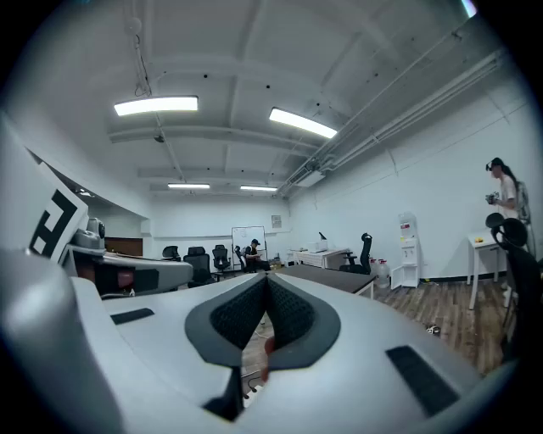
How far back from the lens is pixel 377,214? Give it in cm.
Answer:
Approximately 222.4 centimetres
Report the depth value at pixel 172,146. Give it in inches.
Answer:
Approximately 97.4 inches
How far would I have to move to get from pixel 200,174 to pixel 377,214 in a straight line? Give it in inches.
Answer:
Approximately 184.2 inches
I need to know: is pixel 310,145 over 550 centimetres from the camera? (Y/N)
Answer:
N
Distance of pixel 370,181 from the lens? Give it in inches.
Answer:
Approximately 93.6 inches
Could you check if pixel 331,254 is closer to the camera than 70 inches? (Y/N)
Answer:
N
